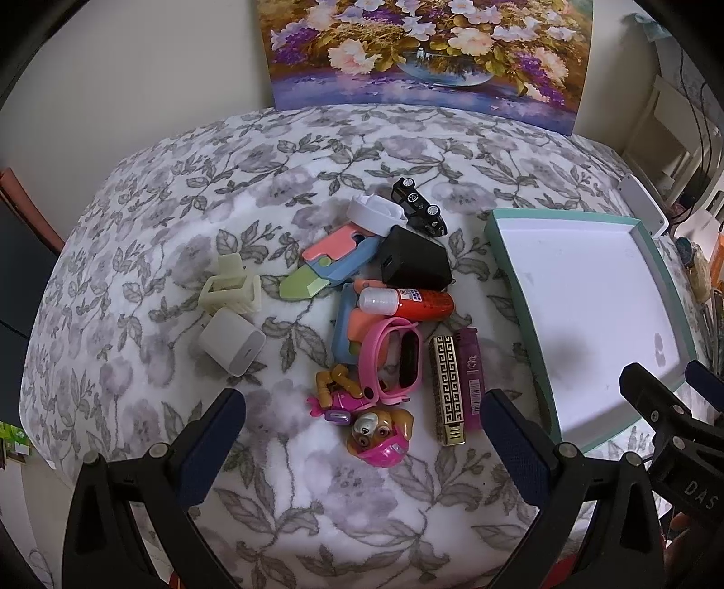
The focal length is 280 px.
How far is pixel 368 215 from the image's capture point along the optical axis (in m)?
0.22

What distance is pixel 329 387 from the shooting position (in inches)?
7.48

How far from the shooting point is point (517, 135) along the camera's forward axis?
349mm

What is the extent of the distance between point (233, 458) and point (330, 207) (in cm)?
26.0

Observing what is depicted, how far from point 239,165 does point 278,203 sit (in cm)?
12.9

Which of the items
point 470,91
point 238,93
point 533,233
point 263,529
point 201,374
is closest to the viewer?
point 263,529

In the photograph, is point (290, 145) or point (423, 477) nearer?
point (423, 477)

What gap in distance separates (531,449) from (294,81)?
1.868ft

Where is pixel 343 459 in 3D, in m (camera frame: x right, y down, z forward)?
(-0.013, 0.108, 0.183)

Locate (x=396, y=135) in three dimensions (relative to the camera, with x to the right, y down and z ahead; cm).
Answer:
(5.1, -25.3, 34.1)

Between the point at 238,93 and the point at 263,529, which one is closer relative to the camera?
the point at 263,529

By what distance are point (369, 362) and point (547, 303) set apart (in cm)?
18.2

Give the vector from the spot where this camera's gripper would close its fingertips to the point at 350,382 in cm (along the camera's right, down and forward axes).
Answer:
(-0.7, 1.4, 5.4)

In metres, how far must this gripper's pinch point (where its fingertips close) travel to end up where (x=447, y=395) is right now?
0.08

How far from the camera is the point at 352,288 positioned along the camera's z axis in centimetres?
22.1

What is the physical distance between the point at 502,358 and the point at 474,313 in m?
0.05

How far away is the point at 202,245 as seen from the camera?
276 millimetres

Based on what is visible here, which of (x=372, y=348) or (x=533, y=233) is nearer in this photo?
(x=372, y=348)

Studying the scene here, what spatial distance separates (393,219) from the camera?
21.9 centimetres

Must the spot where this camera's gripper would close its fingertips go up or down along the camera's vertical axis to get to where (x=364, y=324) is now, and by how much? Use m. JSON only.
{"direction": "up", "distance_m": 0.025}

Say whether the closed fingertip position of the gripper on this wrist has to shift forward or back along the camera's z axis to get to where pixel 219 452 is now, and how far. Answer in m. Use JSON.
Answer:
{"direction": "back", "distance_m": 0.052}

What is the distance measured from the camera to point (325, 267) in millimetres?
232

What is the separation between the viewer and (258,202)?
0.30 metres

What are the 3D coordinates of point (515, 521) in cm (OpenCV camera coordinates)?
(12.3, 16.7, 14.8)

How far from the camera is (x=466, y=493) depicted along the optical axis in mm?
165

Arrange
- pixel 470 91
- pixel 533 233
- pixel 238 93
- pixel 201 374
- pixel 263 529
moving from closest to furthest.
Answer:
1. pixel 263 529
2. pixel 201 374
3. pixel 533 233
4. pixel 470 91
5. pixel 238 93

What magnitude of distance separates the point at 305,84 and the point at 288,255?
1.208 ft
